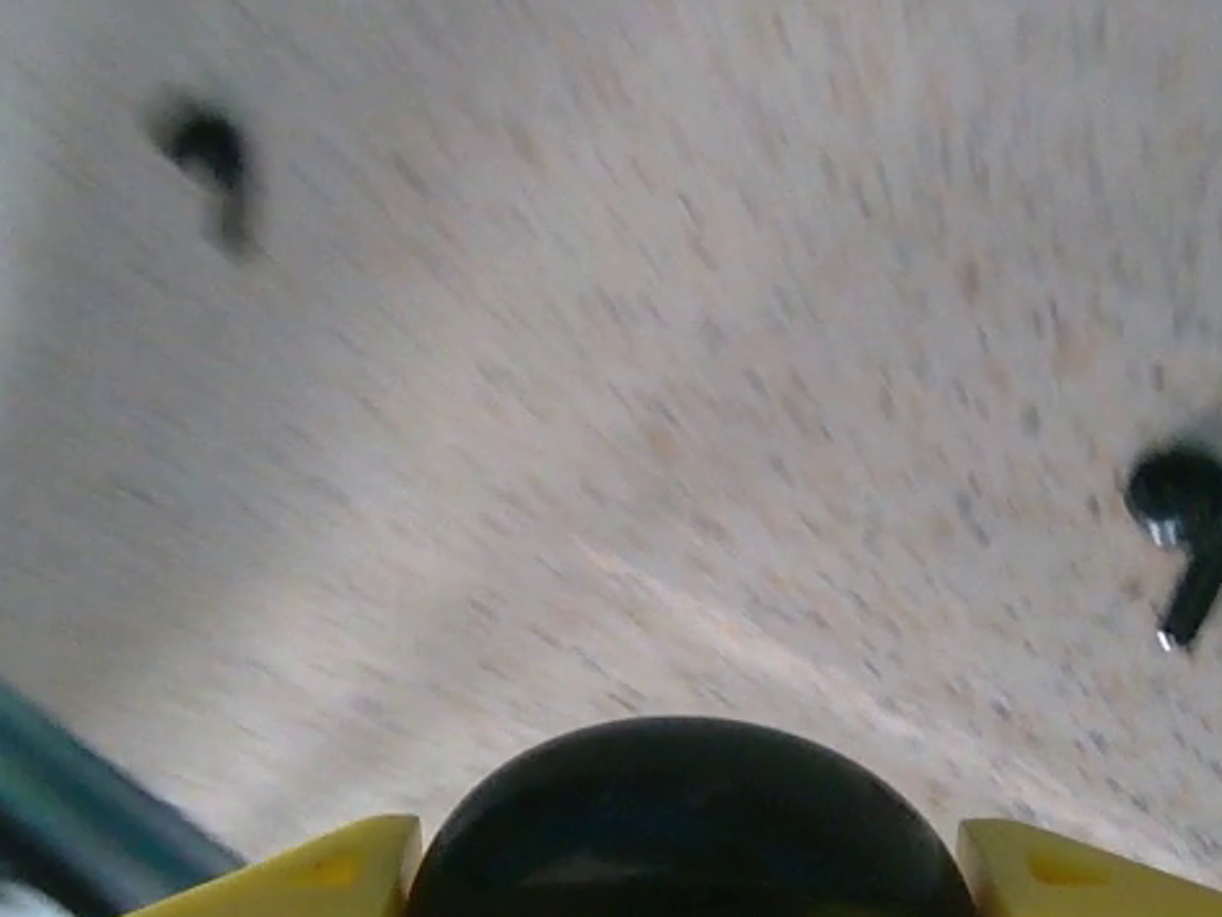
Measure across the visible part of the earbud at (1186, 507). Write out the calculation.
Real size ~ 2.6 cm
Endpoints: (1172, 449), (1211, 611)
Size in pixels = sqrt((1211 - 1172)**2 + (611 - 449)**2) = 167 px
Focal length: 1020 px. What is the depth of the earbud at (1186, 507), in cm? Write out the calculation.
Distance = focal length * real size / size in pixels = 1020 * 2.6 / 167 = 15.9 cm
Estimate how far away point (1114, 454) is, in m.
0.16
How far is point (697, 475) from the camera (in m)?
0.20
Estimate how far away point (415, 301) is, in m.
0.21
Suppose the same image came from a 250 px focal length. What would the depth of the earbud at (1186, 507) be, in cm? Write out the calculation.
Distance = focal length * real size / size in pixels = 250 * 2.6 / 167 = 3.9 cm
